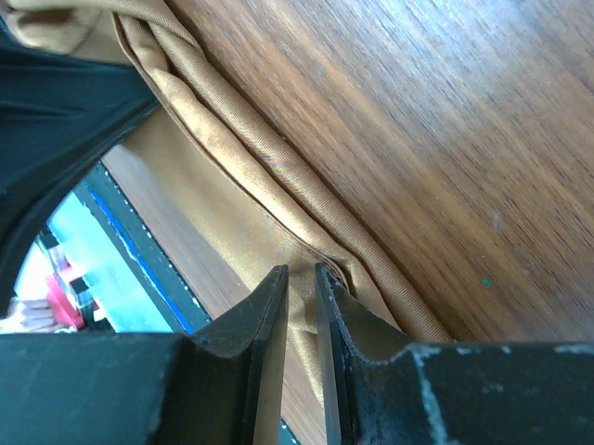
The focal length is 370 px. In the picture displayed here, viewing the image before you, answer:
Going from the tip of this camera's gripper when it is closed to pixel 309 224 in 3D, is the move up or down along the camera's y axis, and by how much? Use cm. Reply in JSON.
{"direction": "up", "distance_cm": 1.9}

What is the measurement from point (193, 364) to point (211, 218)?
5.65 inches

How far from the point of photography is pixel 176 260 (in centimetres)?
28.8

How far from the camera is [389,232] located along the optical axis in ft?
0.395

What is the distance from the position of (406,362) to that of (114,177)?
32.0cm

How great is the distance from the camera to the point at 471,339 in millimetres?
34

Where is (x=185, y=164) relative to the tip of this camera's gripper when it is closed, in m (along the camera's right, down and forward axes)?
(-0.055, -0.048, 0.024)

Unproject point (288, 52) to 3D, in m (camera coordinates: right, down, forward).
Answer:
(-0.005, -0.056, 0.115)

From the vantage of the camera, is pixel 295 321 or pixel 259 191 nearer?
pixel 259 191

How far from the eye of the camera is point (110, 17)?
0.500 ft

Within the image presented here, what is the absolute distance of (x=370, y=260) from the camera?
0.409 ft

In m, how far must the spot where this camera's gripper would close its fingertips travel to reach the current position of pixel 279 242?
0.015

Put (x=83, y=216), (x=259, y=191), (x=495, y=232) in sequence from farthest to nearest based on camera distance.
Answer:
(x=83, y=216) → (x=259, y=191) → (x=495, y=232)

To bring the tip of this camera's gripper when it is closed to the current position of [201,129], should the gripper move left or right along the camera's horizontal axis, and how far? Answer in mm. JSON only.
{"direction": "left", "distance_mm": 38}

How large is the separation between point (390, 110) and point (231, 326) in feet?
0.229

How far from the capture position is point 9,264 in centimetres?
14.3

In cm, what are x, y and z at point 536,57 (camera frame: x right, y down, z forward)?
(4.6, -3.4, 7.2)

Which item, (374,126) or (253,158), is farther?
(253,158)

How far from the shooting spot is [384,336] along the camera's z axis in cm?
7.7

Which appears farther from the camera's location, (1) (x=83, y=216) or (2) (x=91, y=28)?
(1) (x=83, y=216)

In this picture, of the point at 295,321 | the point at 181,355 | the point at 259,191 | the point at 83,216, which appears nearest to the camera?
the point at 181,355

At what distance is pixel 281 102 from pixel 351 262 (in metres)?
0.061

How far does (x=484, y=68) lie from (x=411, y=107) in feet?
0.066

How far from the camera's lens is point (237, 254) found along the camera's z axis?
6.79 inches

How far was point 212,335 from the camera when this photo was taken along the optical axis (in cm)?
7.7

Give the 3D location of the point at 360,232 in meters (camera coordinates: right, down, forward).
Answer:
(0.019, 0.001, 0.126)

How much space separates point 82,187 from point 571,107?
0.411 m
